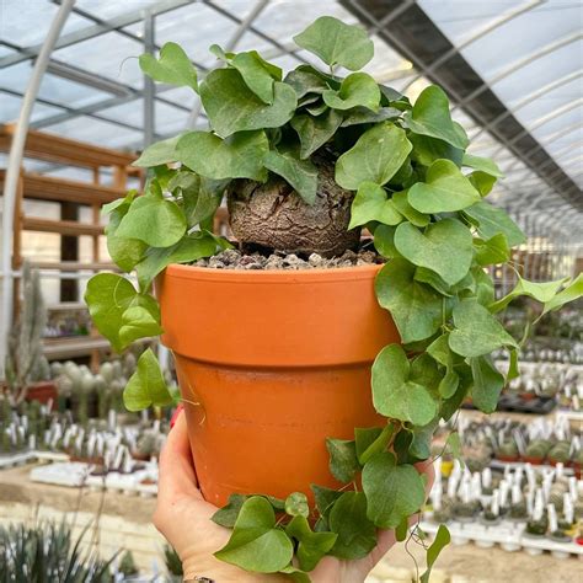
depth from camera for the plastic nursery pot at (272,370)
about 64 cm
the depth at the green leaf at (244,103)?
about 67 cm
Is the pot rim at (273,273) nearer than 100 cm to the camera or not?
yes
For this image, is the surface at (332,100) less than 100 cm away from the camera?
yes
What distance is the surface at (295,164) from the camera at?
about 67 cm
Distance between the green leaf at (244,103) and the pot rim at (273,273) please
about 10 cm
How far is the surface at (351,298) to the plastic nursery pot at (272,370)?
about 6 cm
camera to the surface at (357,102) distance pls
about 65 cm
